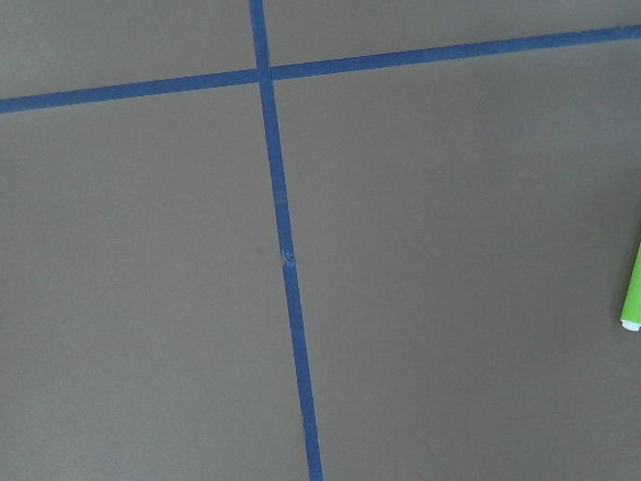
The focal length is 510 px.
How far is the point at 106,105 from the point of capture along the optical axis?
37.4 cm

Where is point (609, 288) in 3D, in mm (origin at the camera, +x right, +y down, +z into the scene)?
(220, 37, 383)

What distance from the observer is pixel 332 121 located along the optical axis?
37.6cm

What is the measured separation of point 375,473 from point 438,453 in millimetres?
51

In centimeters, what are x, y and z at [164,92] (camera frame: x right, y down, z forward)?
(-11.3, -10.8, 37.3)

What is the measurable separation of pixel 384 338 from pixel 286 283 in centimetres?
8.4

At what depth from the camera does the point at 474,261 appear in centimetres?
38.1

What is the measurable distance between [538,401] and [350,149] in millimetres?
239

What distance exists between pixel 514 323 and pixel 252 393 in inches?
8.05

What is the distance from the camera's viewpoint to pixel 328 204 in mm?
378

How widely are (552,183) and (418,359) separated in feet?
0.548

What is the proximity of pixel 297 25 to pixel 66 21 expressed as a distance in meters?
0.168

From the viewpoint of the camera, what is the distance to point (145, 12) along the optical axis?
1.220 ft

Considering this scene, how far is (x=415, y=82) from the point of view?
37.6cm

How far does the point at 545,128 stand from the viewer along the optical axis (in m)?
0.378

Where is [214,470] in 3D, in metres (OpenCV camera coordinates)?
(-0.080, 0.173, 0.385)

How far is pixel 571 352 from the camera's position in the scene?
385 mm

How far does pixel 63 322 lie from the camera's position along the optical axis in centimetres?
38.0
